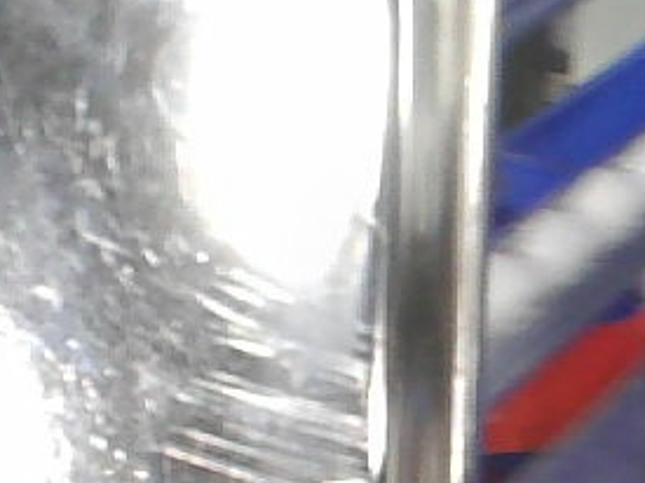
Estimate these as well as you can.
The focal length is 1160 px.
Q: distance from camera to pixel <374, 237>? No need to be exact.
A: 6 inches
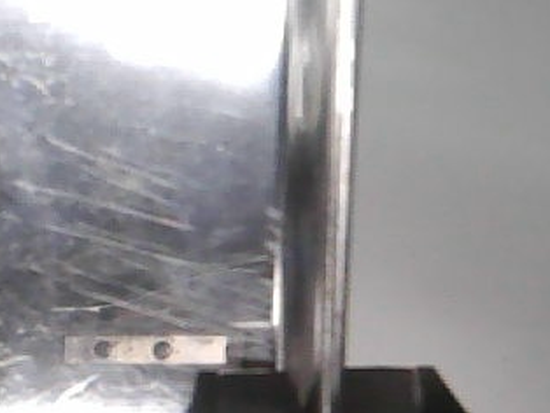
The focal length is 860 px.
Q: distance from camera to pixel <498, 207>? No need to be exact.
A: 43 inches
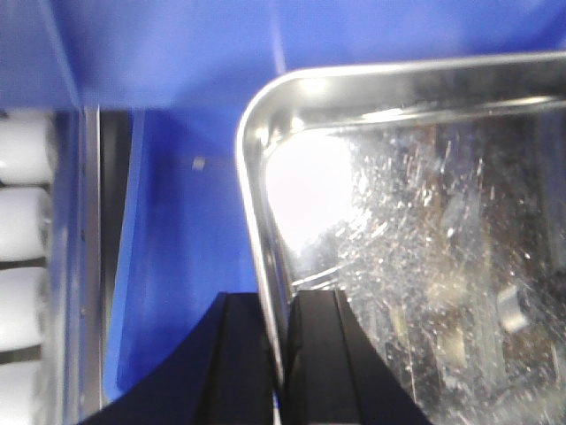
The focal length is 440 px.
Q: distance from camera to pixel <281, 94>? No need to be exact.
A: 6 inches
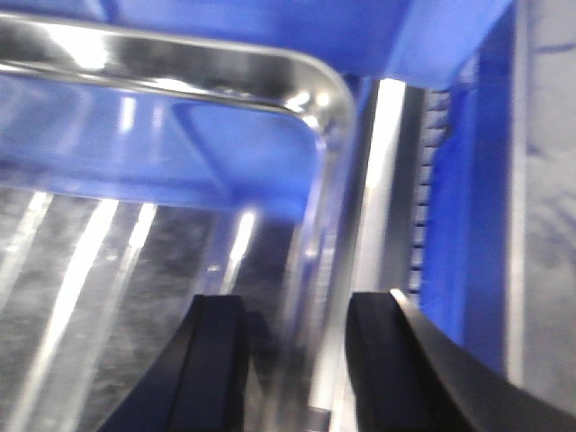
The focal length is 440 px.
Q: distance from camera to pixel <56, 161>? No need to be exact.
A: 9 inches
